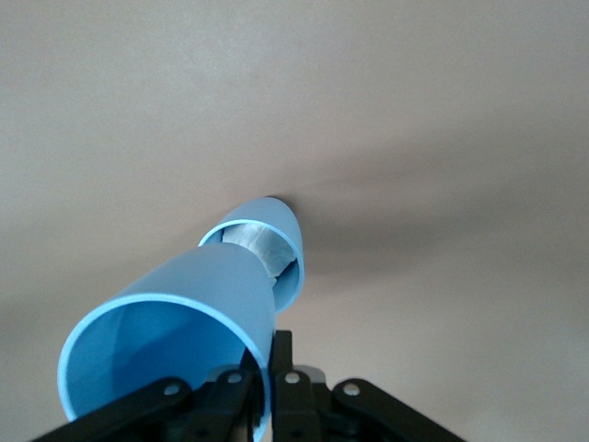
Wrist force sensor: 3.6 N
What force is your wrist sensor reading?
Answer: My wrist force sensor reads 3.6 N.
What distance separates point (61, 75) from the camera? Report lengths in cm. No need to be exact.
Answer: 32
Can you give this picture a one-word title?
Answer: Cups
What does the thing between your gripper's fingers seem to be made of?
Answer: It seems to be made of plastic.
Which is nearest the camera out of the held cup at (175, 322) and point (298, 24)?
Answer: held cup at (175, 322)
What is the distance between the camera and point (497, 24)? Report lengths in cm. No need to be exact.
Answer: 28
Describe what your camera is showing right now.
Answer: A black gripper is holding a light blue cup by its rim, with another light blue cup just beyond it against a plain greyish surface.
